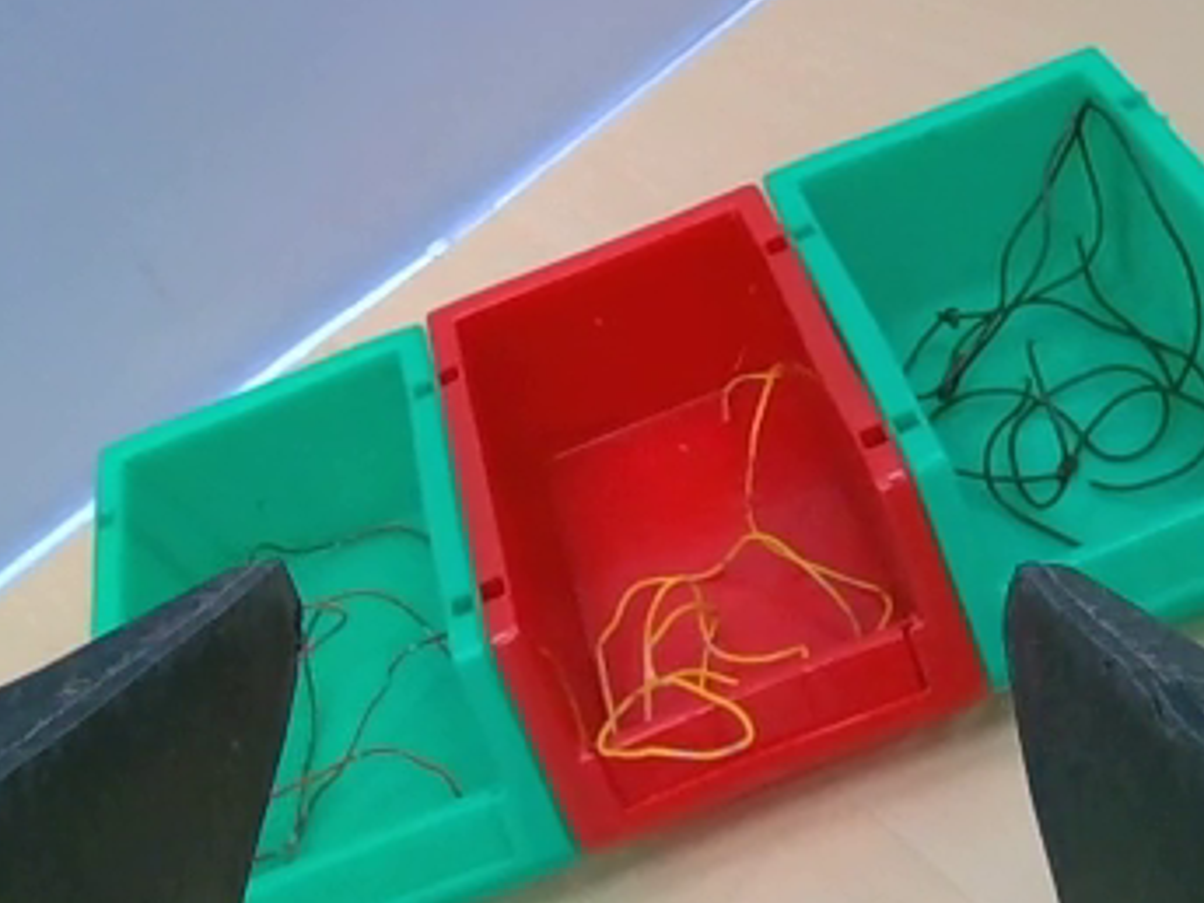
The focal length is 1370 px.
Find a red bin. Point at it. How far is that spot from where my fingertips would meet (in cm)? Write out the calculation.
Where the fingertips would meet: at (648, 589), depth ≈ 14.9 cm
Red bin: at (624, 337), depth ≈ 47.3 cm
Forward = object depth − fingertip depth = 47.3 − 14.9 = 32.4 cm
Right of the fingertips ≈ -2.1 cm
Down from the fingertips ≈ -5.1 cm
Straight-line distance = √(forward² + right² + down²) = √(32.4² + (-2.1)² + (-5.1)²) = 32.9 cm
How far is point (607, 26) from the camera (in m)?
0.631
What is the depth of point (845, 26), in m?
0.638
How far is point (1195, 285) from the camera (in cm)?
40.8
